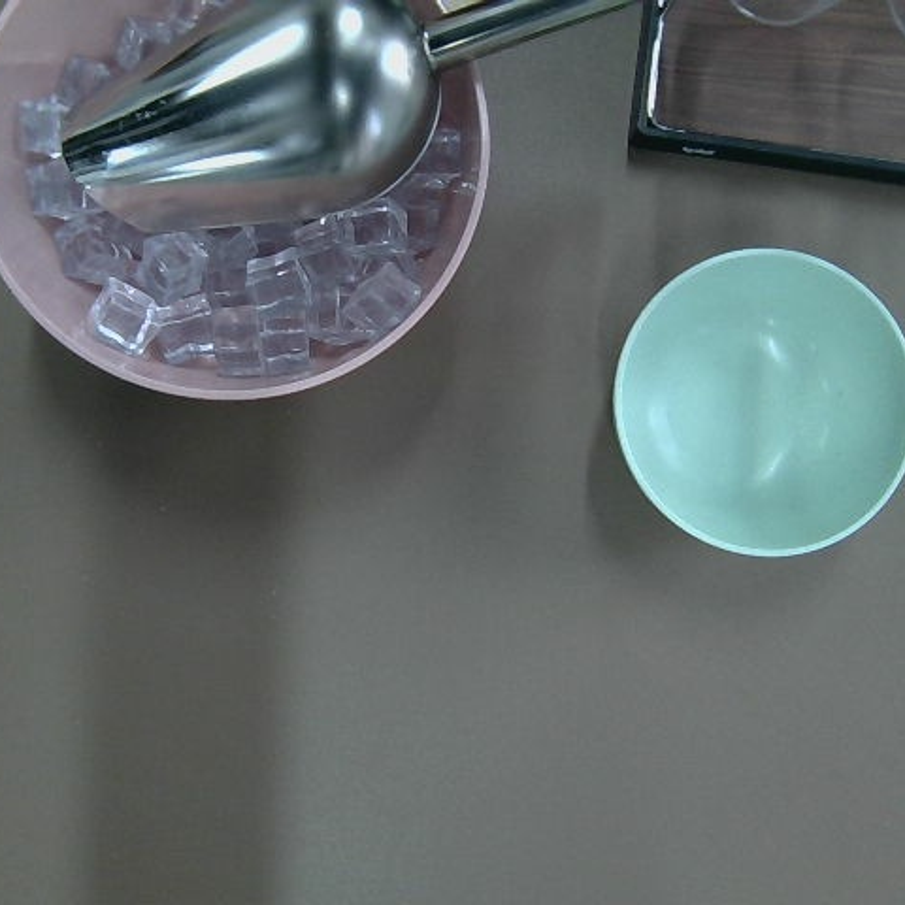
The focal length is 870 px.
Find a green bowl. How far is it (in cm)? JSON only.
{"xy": [768, 396], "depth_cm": 43.0}
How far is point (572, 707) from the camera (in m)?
0.425
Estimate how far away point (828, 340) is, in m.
0.412
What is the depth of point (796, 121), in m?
0.441
